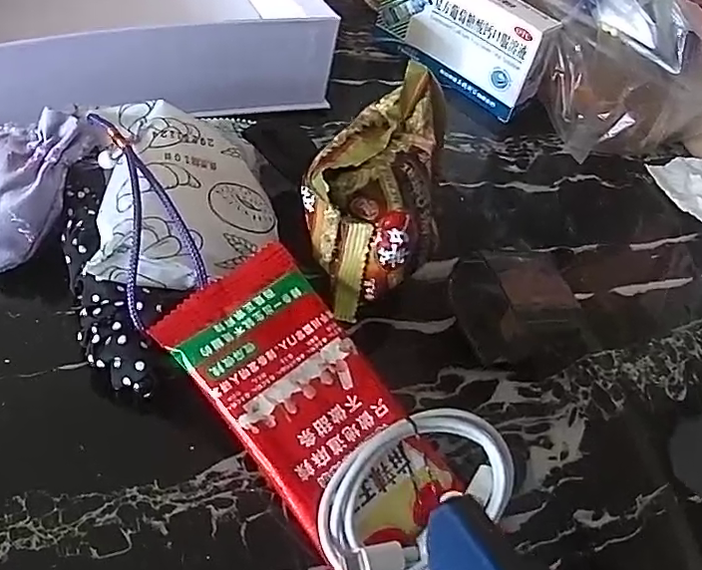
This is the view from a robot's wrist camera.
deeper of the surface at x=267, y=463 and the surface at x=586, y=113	the surface at x=586, y=113
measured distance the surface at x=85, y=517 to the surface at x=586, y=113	37.8 cm
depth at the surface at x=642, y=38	33.2 cm
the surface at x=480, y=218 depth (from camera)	32.4 cm
